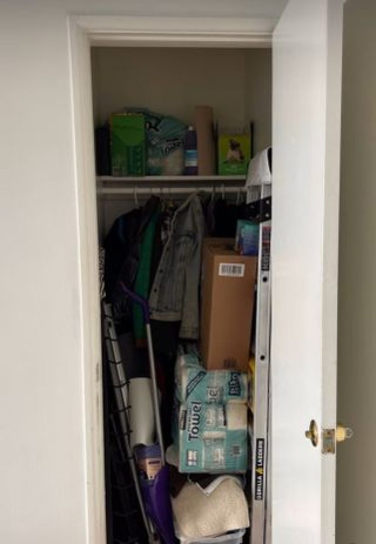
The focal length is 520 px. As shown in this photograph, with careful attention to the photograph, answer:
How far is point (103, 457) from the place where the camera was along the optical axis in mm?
1812

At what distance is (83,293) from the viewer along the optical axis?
62.7 inches

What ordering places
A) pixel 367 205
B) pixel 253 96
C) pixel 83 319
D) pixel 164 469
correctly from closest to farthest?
pixel 367 205 < pixel 83 319 < pixel 164 469 < pixel 253 96

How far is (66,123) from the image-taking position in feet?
5.06

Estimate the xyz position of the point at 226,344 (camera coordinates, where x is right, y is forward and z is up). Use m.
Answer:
(0.16, 2.14, -0.30)

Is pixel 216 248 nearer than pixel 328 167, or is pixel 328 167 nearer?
pixel 328 167

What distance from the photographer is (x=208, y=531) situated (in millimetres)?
2051

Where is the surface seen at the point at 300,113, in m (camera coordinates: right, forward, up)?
(0.28, 1.30, 0.40)

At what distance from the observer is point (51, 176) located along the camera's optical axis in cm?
156

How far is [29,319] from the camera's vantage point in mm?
1605

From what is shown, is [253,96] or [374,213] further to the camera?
[253,96]

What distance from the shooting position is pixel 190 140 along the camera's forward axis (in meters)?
2.84

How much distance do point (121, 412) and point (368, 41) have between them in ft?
5.64

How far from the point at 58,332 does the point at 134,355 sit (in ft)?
3.73

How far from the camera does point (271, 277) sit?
1783 mm

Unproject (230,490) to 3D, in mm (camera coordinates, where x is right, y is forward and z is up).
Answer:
(171, 2096, -876)

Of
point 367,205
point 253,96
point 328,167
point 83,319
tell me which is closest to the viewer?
point 328,167

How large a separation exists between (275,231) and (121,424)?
119 cm

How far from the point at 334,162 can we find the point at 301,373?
545 mm

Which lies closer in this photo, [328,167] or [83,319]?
[328,167]

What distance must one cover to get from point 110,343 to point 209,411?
1.68 feet

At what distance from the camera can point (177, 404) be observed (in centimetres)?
235

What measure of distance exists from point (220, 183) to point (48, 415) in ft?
5.62
